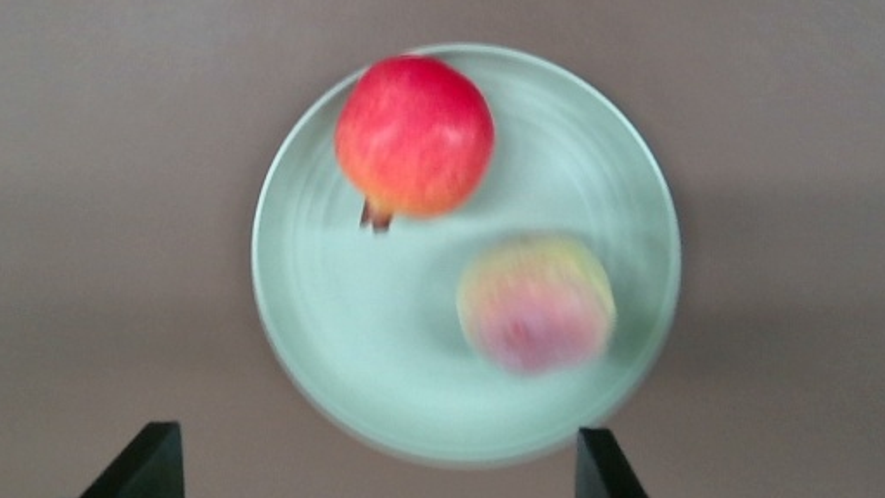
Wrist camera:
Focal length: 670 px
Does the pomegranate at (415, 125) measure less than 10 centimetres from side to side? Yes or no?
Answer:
Yes.
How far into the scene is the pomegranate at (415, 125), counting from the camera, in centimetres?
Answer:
It's about 30.0 centimetres away.
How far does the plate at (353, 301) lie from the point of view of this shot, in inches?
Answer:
The plate at (353, 301) sits about 15.1 inches away.
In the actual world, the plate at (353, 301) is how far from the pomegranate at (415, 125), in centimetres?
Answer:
Best guess: 12.9 centimetres.
